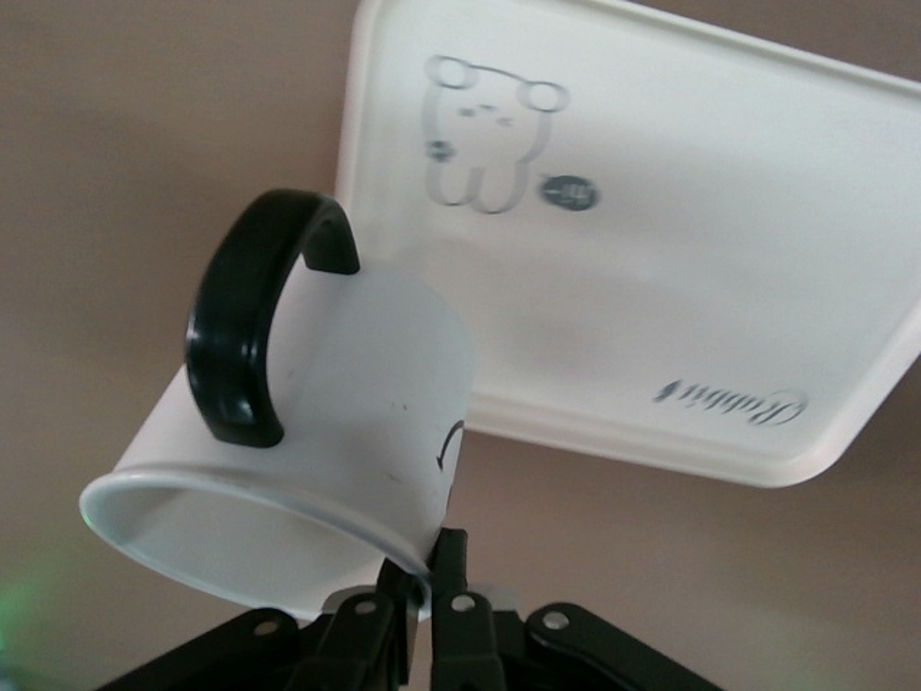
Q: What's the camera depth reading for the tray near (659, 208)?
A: Depth: 26.6 centimetres.
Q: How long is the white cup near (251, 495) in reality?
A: About 11.4 centimetres, I think.
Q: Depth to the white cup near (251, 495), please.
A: Close to 11.7 centimetres.
